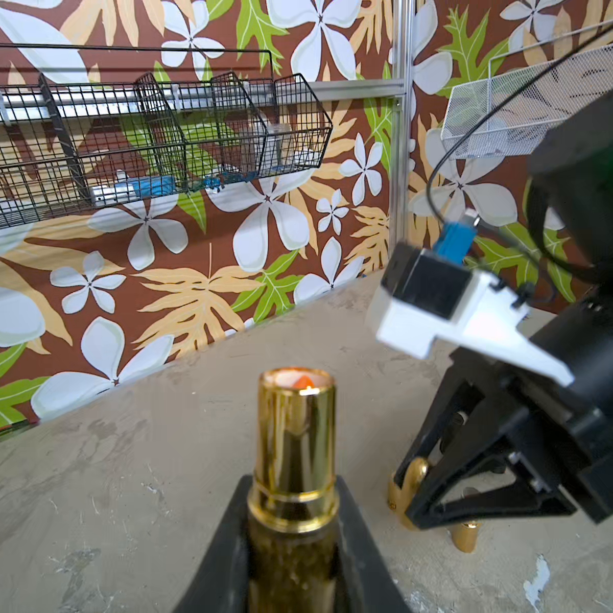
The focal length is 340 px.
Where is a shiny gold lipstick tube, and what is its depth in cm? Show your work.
Pixel: (292, 501)
Opposite edges: (250, 490), (335, 490)
Span in the image = 335 - 250 = 85 px
Physical span ~ 1.7 cm
Distance = focal length * physical span / span in the image = 340 * 1.7 / 85 = 6.8 cm
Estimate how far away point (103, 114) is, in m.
0.47
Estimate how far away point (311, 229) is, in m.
0.77
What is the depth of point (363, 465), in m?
0.39
